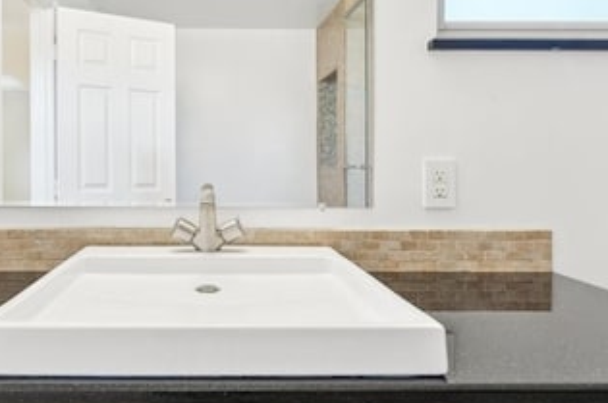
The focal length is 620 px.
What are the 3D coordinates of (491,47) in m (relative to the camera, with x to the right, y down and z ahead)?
(0.39, -0.33, 1.36)

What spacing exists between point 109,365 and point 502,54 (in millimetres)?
1071

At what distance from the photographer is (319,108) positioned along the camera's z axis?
1.32 m

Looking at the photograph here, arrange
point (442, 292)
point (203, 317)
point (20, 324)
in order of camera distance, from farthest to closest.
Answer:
point (442, 292), point (203, 317), point (20, 324)

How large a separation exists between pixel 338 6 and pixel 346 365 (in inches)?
33.1

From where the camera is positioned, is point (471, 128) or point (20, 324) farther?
point (471, 128)

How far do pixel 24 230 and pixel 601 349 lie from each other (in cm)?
105

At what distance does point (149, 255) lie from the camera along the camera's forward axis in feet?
3.91

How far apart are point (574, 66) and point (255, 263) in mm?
804

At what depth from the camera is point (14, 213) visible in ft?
4.15

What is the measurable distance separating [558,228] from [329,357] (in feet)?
2.89

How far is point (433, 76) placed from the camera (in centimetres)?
137

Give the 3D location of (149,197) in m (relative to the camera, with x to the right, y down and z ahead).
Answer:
(-0.33, -0.01, 1.29)

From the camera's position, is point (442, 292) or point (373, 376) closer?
point (373, 376)

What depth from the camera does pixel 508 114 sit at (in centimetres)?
140

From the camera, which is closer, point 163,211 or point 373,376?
point 373,376

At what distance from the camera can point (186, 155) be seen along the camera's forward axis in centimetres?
129

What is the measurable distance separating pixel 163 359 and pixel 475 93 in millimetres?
960

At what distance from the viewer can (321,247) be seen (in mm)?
1323

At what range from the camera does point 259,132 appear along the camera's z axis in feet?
4.32

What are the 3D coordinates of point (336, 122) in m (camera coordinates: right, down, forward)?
(0.06, -0.17, 1.33)

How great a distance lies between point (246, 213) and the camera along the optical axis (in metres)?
1.34

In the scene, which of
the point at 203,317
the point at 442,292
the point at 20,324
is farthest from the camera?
the point at 442,292
